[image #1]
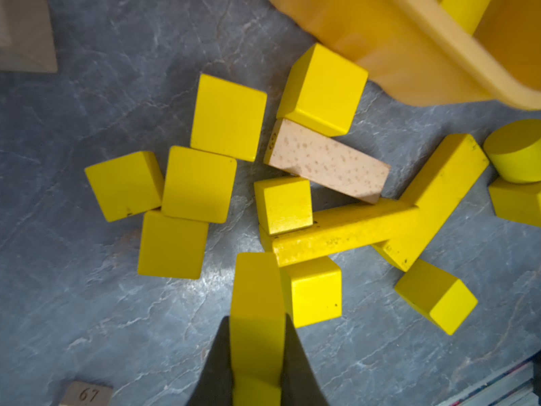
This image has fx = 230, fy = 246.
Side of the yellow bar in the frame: right.
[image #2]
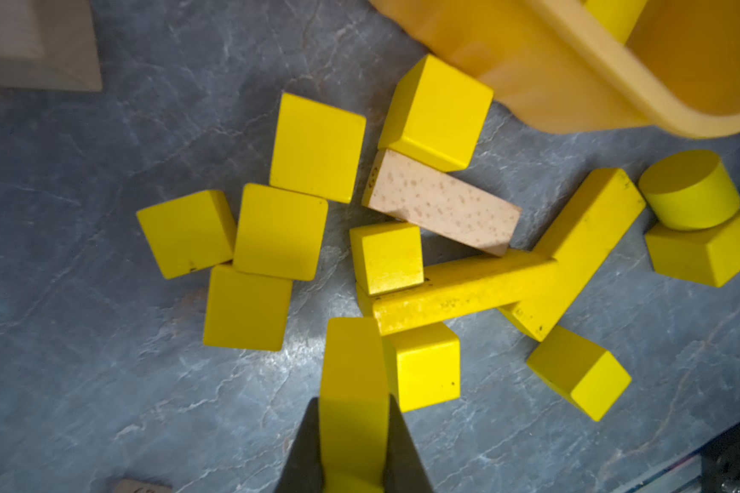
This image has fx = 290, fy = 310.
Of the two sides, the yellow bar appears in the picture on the right.
